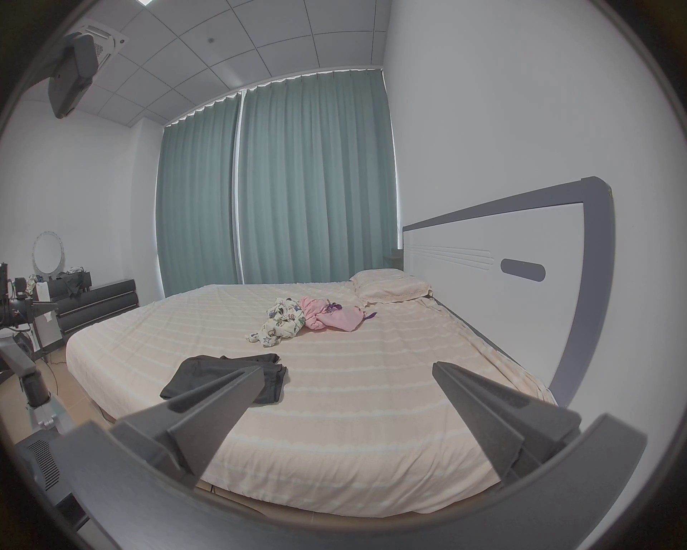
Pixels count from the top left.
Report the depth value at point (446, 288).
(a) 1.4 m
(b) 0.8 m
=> b
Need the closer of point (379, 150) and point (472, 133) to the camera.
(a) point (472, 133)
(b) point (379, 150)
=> a
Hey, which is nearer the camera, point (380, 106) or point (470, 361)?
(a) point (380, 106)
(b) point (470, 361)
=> b
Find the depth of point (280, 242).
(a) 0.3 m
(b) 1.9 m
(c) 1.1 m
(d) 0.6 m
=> b
